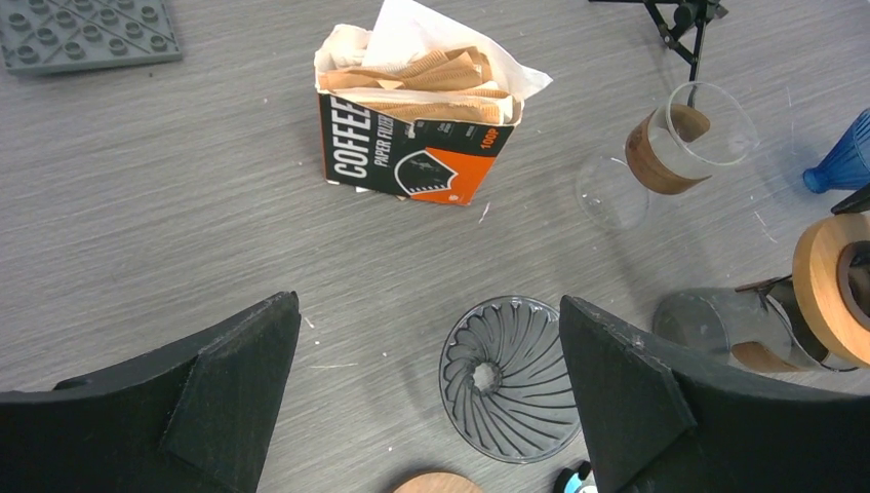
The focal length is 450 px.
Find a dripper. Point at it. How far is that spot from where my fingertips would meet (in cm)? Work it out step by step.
Where the fingertips would meet: at (427, 302), depth ≈ 14.9 cm
Dripper: at (508, 381), depth ≈ 35.7 cm
Ahead = object depth - fingertip depth = 35.7 - 14.9 = 20.8 cm
Right of the fingertips ≈ 6.2 cm
Down from the fingertips ≈ 8.9 cm
Straight-line distance = sqrt(ahead^2 + right^2 + down^2) = sqrt(20.8^2 + 6.2^2 + 8.9^2) = 23.5 cm
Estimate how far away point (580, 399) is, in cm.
12.7
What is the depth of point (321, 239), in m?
0.387
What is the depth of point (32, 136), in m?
0.368
